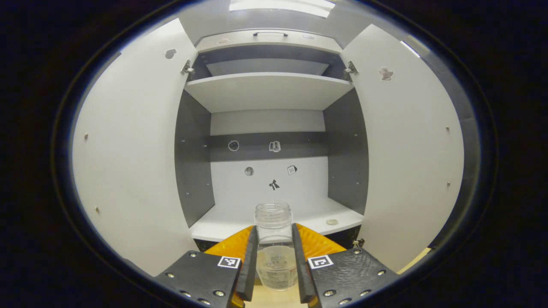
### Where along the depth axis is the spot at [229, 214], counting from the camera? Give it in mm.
Depth: 446 millimeters.

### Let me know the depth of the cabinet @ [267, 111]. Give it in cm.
Around 56.8 centimeters.

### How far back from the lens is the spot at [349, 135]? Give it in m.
It's about 0.407 meters away.

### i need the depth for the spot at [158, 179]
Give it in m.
The spot at [158, 179] sits about 0.194 meters away.

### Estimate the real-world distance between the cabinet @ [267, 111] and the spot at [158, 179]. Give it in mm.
I'd say 504 millimeters.

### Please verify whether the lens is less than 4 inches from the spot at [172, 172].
No.

